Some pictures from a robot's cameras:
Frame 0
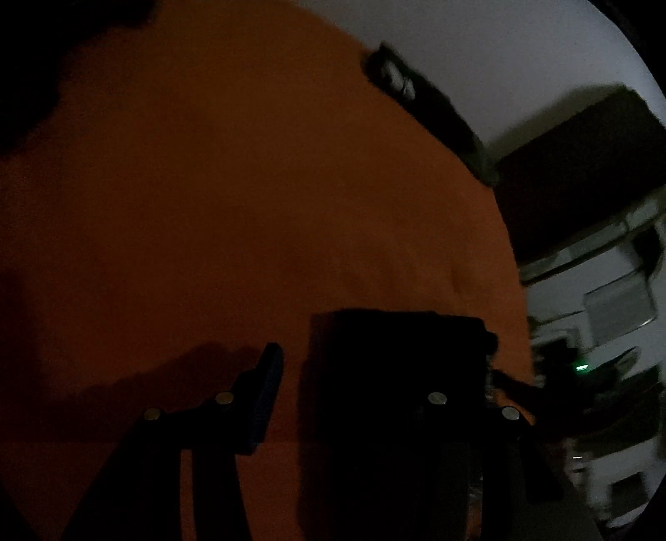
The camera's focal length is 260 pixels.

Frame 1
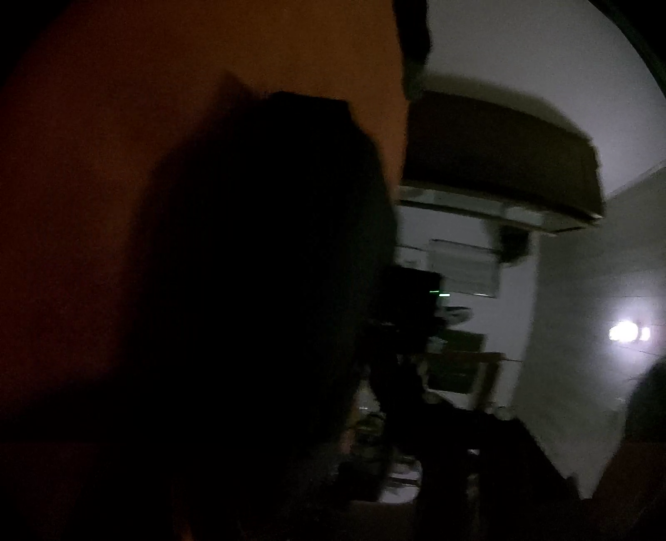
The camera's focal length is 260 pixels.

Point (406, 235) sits 314.1 cm from the camera.
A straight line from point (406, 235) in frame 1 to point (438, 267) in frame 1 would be 57.3 cm long.
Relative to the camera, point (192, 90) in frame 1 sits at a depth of 8.3 cm.
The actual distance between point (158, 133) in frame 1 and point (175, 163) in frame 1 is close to 1.8 cm.
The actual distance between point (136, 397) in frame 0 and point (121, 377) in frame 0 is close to 1.7 cm.
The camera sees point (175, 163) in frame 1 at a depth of 9.1 cm.
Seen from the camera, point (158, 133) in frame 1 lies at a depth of 7.6 cm.
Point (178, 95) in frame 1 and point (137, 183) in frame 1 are 4.5 cm apart.
